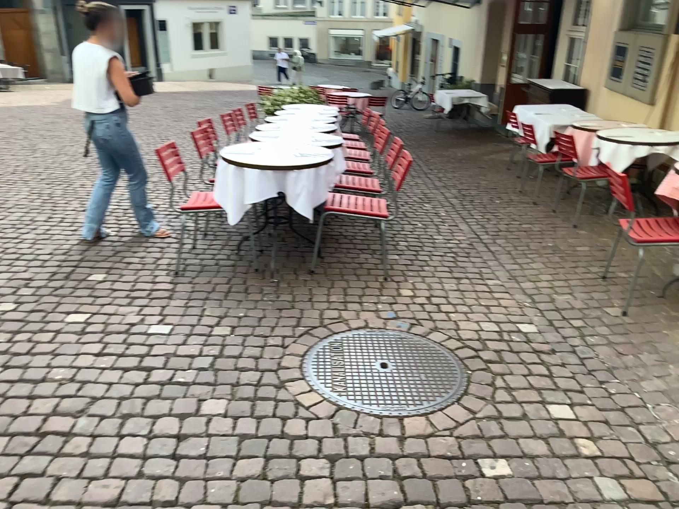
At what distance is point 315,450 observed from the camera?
6.49 feet

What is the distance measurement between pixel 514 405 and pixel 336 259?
1.88 m

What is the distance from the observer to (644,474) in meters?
1.92

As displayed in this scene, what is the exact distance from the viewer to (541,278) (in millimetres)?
3672

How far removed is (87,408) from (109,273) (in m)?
1.49

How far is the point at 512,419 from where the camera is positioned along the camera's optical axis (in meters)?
2.19

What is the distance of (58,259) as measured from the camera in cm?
367

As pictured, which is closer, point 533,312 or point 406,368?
point 406,368

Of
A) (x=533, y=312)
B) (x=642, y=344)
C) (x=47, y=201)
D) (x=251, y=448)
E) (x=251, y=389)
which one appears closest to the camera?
(x=251, y=448)

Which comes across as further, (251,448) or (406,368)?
(406,368)

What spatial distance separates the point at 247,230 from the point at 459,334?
1.94m

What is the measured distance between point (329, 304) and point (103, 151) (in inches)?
81.4

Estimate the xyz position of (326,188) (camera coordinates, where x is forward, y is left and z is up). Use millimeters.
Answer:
(3543, 47, 418)

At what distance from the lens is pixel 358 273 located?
3.69m

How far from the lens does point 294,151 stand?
139 inches

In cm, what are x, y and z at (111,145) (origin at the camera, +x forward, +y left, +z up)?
(394, 155, 76)

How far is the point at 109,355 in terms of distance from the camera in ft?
8.29

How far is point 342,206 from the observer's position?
3.58m

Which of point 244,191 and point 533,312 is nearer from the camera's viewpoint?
point 533,312

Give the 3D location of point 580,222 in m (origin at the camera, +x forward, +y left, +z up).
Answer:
(4.93, -2.16, 0.28)

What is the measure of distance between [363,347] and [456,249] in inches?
70.2

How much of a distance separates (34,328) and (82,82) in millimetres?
2012

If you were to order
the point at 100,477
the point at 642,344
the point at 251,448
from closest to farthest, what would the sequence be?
1. the point at 100,477
2. the point at 251,448
3. the point at 642,344
